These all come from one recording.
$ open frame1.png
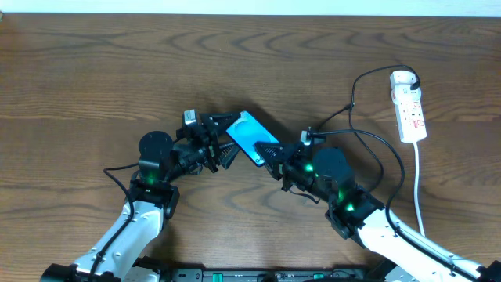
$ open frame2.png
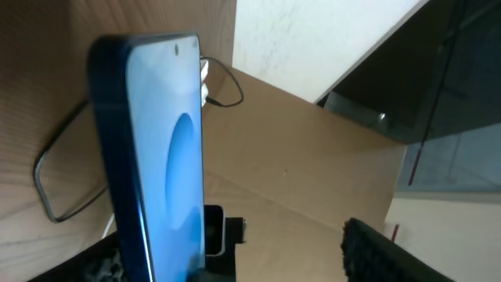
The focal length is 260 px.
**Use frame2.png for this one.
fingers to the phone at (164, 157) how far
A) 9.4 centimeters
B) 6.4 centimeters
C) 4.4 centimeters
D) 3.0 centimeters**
C)

